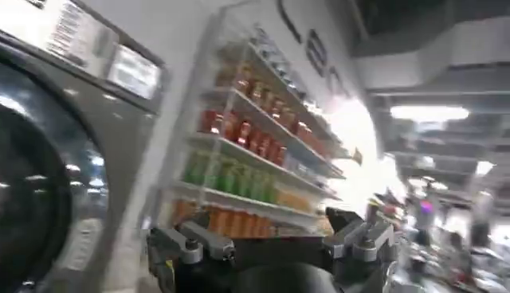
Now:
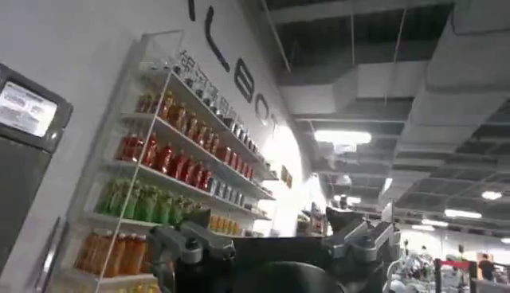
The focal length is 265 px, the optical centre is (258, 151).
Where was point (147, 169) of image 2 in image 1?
[226, 142]
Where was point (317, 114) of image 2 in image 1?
[397, 87]
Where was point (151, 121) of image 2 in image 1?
[229, 94]
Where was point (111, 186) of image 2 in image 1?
[194, 157]
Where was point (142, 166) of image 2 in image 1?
[221, 139]
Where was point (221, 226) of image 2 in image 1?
[293, 203]
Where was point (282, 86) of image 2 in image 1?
[356, 57]
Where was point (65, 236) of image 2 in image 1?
[158, 201]
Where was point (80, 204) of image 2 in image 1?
[169, 172]
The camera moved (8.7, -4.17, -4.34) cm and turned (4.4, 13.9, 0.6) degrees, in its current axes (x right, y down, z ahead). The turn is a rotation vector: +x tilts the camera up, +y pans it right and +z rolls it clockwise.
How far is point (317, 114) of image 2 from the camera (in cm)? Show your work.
Match in image 1: (397, 87)
Lens distortion: small
Corrected for the turn = (397, 87) rotated by (-4.4, -13.9, -0.6) degrees = (321, 112)
Disparity in x = 321 - 317 = 4 px, too small to triangulate
Estimated depth ~ 534.2 cm
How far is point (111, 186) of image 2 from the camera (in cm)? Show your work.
Match in image 1: (194, 157)
Lens distortion: small
Corrected for the turn = (194, 157) rotated by (-4.4, -13.9, -0.6) degrees = (120, 180)
Disparity in x = 120 - 111 = 9 px, too small to triangulate
Estimated depth ~ 162.3 cm
